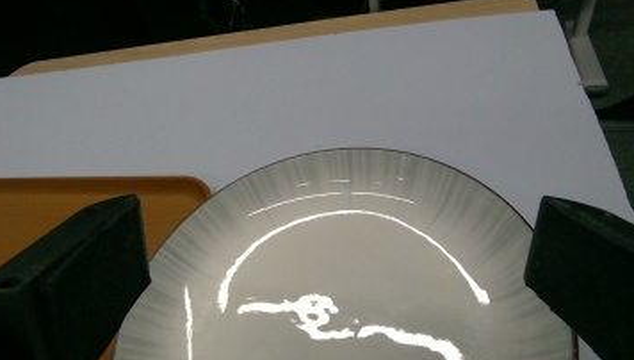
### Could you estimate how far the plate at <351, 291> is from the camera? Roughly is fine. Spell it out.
Nineteen centimetres

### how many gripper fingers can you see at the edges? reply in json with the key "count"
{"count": 2}

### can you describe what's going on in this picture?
a shiny, round grey dish sits between two dark gripper fingers, with bright reflections on its surface. there's an orange-brown tray on the left, and a white sheet covers most of the wooden table under them. the background past the table is dark.

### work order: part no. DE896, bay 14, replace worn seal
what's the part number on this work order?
the part number is DE896.

